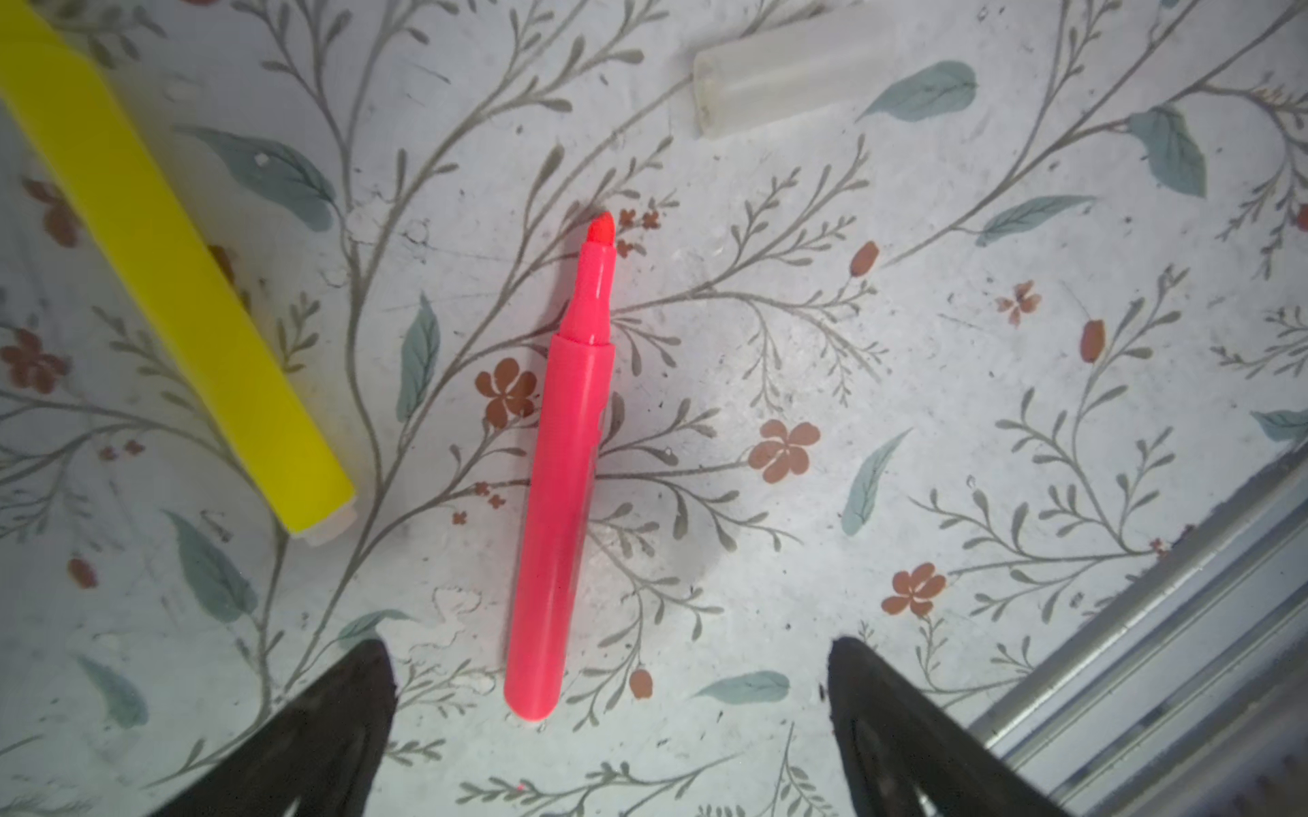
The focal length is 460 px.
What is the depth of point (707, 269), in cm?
10.9
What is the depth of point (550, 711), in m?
0.129
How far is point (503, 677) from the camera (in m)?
0.133
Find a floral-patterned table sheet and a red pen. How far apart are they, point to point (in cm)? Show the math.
Floral-patterned table sheet: at (960, 335), depth ≈ 11.9 cm
Red pen: at (579, 372), depth ≈ 10.5 cm
Offset across the image ≈ 9.9 cm
Depth offset = 11.9 − 10.5 = 1.4 cm
Distance = √(offset across the image² + depth offset²) = √(9.9² + 1.4²) = 10.0 cm
